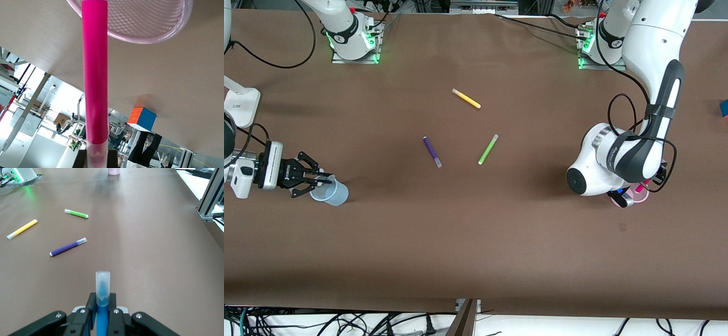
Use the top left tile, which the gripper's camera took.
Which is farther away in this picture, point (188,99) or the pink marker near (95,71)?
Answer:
Point (188,99)
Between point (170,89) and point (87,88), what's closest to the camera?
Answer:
Point (87,88)
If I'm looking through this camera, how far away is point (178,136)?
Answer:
33.8 inches
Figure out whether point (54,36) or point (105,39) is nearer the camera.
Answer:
Point (105,39)
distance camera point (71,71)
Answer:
24.9 inches
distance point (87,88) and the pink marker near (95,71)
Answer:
0.5 inches
